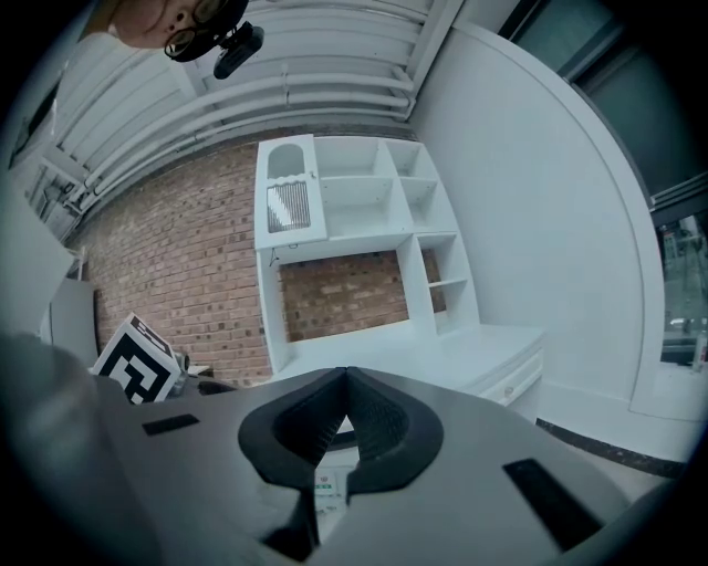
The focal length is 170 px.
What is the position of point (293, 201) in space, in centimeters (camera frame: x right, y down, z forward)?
(-25.4, -34.7, 64.9)

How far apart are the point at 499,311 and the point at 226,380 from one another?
165.0 cm

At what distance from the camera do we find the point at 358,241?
737mm

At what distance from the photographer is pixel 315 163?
68.1cm

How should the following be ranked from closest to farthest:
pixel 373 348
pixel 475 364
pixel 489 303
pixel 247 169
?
pixel 475 364 < pixel 373 348 < pixel 489 303 < pixel 247 169

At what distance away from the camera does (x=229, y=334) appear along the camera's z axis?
31.55 inches

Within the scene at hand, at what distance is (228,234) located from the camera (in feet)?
2.833

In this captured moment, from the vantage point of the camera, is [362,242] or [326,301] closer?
[362,242]

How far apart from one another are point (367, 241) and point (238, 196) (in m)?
0.914

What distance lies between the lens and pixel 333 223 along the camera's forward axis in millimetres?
903

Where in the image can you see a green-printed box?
(325, 489)

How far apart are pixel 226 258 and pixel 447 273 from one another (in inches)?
50.84

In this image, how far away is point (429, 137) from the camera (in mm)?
1051

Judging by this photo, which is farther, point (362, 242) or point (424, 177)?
point (424, 177)

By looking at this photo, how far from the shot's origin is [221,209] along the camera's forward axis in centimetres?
87.1

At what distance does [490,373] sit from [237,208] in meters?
1.410

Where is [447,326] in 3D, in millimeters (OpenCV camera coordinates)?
(503, 233, 815)

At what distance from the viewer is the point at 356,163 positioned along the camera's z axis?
0.932m
